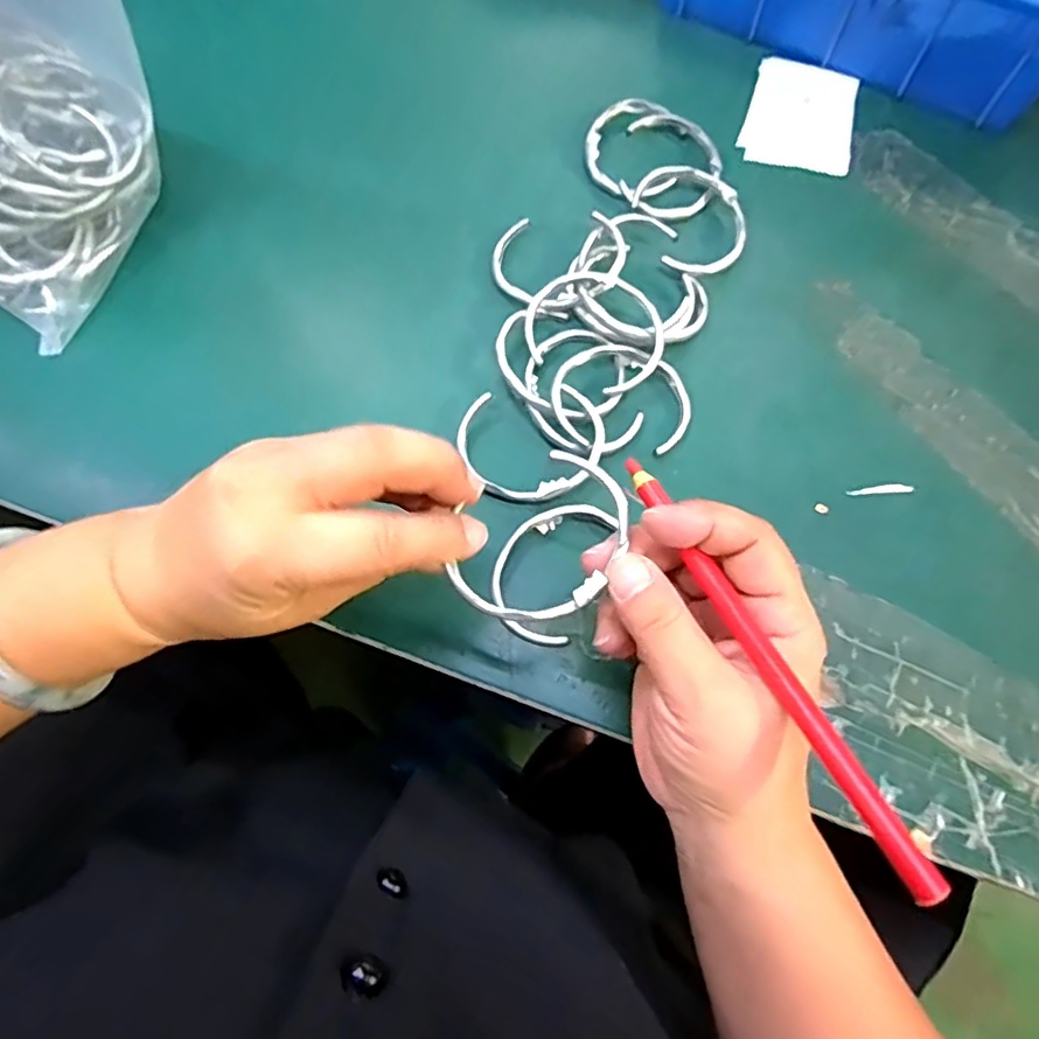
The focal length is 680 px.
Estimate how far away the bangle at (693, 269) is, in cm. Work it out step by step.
Endpoints: (633, 207), (741, 207)
True size ≈ 5.8 cm
Size in the image = 741 - 633 = 108 px
Depth = focal length · true size / size in the image = 680 · 5.8 / 108 = 36.5 cm
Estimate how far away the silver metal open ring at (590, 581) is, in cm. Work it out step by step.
Endpoints: (611, 475), (483, 612)
True size ≈ 6.6 cm
Size in the image = √((611 - 483)² + (612 - 475)²) = 187 px
Depth = focal length · true size / size in the image = 680 · 6.6 / 187 = 24.0 cm
